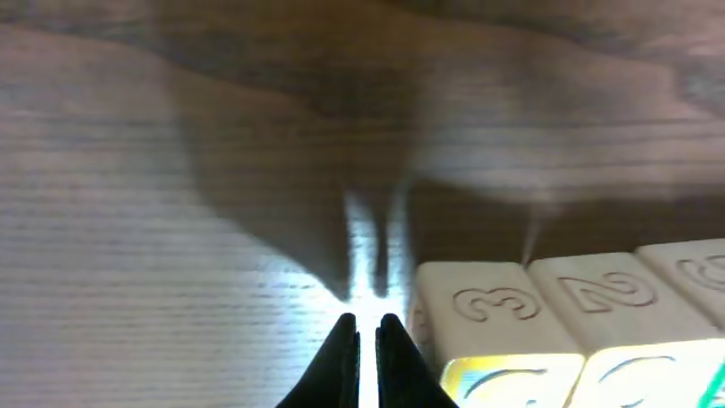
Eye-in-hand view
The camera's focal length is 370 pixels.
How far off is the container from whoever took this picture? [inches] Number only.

No container in this image

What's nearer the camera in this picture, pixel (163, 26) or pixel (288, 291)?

pixel (163, 26)

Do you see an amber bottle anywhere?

No

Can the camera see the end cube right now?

Yes

